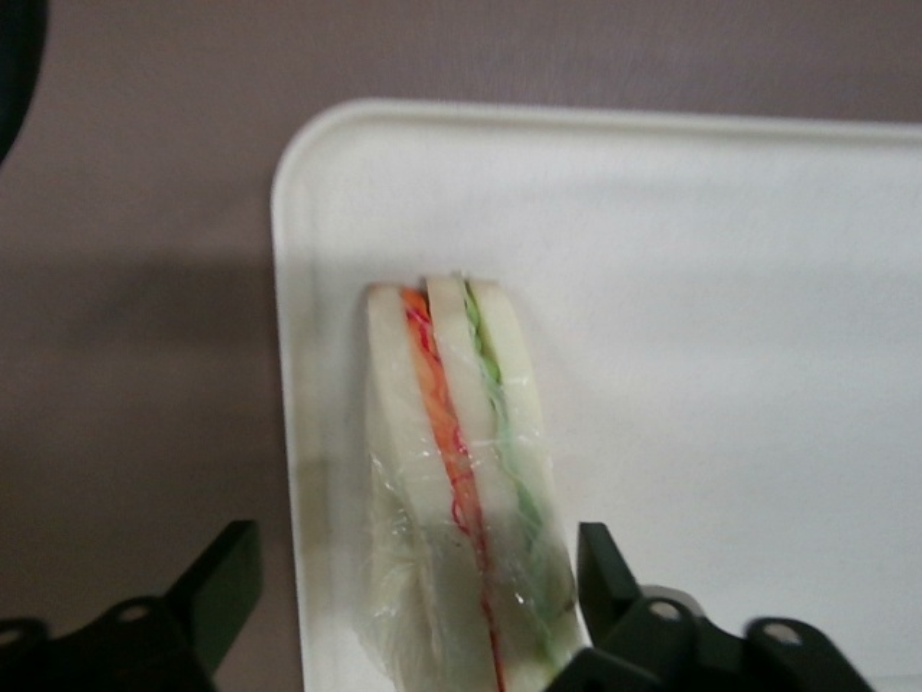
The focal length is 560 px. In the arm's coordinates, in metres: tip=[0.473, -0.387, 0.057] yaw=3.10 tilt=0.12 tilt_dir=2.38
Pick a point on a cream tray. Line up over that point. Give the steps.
Cream tray: pixel (721, 289)
Where the gripper would land: (423, 532)
Offset right in the image ≈ 0.114 m
Offset up in the image ≈ 0.063 m
Image right, in the arm's axes = (cos(yaw), sin(yaw)) = (cos(3.10), sin(3.10)) = (-0.999, 0.042)
Image up, in the arm's axes = (-sin(yaw), cos(yaw)) = (-0.042, -0.999)
Move = offset right × image right + offset up × image up = 0.114 × (-0.999, 0.042) + 0.063 × (-0.042, -0.999) = (-0.117, -0.058) m
New position = tip + move = (0.473, -0.387) + (-0.117, -0.058) = (0.356, -0.445) m
Distance to move = √((-0.117)² + (-0.058)²) = 0.131 m
Lined up already (within 0.02 m)? 0.131 ≥ 0.02, so no
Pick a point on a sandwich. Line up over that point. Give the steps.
Sandwich: pixel (461, 476)
Where the gripper would land: (423, 532)
Offset right in the image ≈ 0.010 m
Offset up in the image ≈ 0.019 m
Image right, in the arm's axes = (cos(yaw), sin(yaw)) = (cos(3.10), sin(3.10)) = (-0.999, 0.042)
Image up, in the arm's axes = (-sin(yaw), cos(yaw)) = (-0.042, -0.999)
Move = offset right × image right + offset up × image up = 0.010 × (-0.999, 0.042) + 0.019 × (-0.042, -0.999) = (-0.011, -0.019) m
New position = tip + move = (0.473, -0.387) + (-0.011, -0.019) = (0.462, -0.406) m
Distance to move = √((-0.011)² + (-0.019)²) = 0.022 m
Lined up already (within 0.02 m)? 0.022 ≥ 0.02, so no
